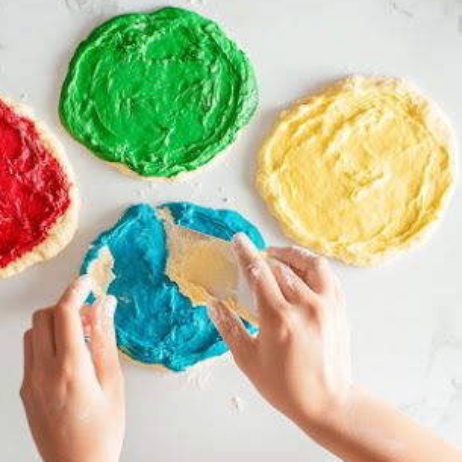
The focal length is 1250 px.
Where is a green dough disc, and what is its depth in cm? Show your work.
Location: (158, 91)
Edge pixels: (59, 100), (256, 87)
Size in the image = √((256 − 59)² + (100 − 87)²) = 197 px
True size ≈ 15.6 cm
Depth = focal length × true size ÷ size in the image = 1250 × 15.6 ÷ 197 = 99.0 cm
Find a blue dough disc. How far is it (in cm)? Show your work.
Location: (155, 293)
Edge pixels: (161, 364), (162, 205)
Size in the image = √((162 − 161)² + (364 − 205)²) = 159 px
True size ≈ 12.4 cm
Depth = focal length × true size ÷ size in the image = 1250 × 12.4 ÷ 159 = 97.5 cm
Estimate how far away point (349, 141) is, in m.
0.989
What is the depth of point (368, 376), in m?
0.991
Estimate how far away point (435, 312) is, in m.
0.994
